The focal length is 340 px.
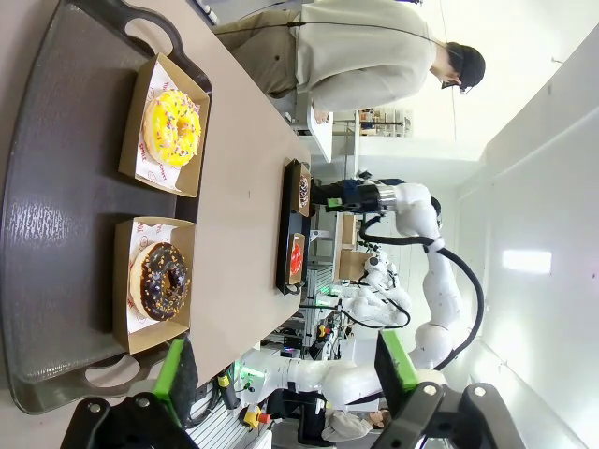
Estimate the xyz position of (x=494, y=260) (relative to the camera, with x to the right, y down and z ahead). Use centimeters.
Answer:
(243.7, 35.5, 361.3)

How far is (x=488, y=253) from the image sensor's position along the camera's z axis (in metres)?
3.846

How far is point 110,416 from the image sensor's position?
8.4 centimetres

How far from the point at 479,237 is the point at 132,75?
15.575ft

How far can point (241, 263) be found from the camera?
715 mm

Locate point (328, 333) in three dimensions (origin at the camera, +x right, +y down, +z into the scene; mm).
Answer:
(320, 920, 2952)

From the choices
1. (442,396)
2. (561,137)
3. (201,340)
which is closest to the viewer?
(442,396)

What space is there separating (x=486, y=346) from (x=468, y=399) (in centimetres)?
425.4

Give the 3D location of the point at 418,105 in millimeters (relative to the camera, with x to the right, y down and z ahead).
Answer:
(1740, -1748, 4278)

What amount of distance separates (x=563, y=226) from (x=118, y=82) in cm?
306.4

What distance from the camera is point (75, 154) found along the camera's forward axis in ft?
0.888

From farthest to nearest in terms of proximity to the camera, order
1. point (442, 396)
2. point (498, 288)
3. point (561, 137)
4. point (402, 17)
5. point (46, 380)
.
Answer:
1. point (498, 288)
2. point (561, 137)
3. point (402, 17)
4. point (46, 380)
5. point (442, 396)

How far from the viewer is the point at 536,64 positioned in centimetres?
326.2

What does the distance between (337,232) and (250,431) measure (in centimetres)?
191.4

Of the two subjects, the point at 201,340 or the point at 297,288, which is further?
the point at 297,288

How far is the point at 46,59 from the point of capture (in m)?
0.213

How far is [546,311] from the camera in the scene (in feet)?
7.544

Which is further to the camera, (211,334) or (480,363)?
(480,363)

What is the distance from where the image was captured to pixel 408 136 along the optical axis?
4.366 meters

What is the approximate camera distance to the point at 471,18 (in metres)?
3.160

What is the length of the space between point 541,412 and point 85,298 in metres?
3.081

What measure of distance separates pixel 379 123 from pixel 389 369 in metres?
4.756

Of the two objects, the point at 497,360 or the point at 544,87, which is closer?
the point at 544,87
